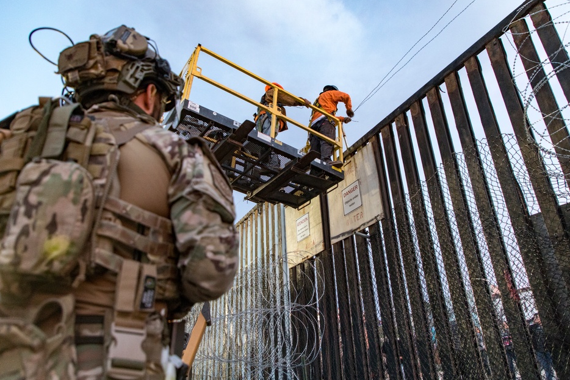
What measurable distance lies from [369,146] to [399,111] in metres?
0.90

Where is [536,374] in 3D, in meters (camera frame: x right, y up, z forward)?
(2.84, -2.09, 4.49)

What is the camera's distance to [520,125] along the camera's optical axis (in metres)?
5.30

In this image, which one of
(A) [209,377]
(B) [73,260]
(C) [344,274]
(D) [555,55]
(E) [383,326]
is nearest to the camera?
(B) [73,260]

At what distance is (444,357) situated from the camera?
5425mm

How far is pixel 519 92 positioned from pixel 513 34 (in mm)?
933

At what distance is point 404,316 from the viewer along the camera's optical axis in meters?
6.06

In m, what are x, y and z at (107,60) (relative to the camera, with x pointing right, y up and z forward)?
(-0.98, 0.72, 2.16)

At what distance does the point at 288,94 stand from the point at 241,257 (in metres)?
5.50

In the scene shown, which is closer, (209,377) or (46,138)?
(46,138)

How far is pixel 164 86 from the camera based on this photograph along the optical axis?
7.43 ft

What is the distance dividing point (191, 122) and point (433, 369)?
5.02 metres

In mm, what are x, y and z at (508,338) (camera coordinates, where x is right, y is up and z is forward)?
(2745, -1820, 4874)

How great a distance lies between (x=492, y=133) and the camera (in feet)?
18.4

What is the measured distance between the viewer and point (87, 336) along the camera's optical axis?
1.39 metres

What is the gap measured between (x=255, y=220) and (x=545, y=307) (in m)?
7.56

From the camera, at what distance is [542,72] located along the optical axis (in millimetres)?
5345

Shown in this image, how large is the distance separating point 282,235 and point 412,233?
4155 millimetres

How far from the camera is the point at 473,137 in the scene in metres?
5.89

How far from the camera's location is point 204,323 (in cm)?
443

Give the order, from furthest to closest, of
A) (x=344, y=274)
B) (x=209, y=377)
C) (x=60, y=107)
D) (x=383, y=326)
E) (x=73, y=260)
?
(x=209, y=377), (x=344, y=274), (x=383, y=326), (x=60, y=107), (x=73, y=260)

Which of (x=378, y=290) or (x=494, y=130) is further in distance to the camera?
(x=378, y=290)
